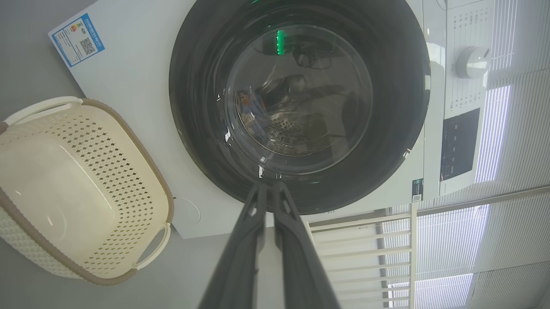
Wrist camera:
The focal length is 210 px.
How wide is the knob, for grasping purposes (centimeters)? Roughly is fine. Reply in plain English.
Approximately 5 centimeters.
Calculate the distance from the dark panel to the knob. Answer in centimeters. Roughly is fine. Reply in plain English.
Somewhere around 17 centimeters.
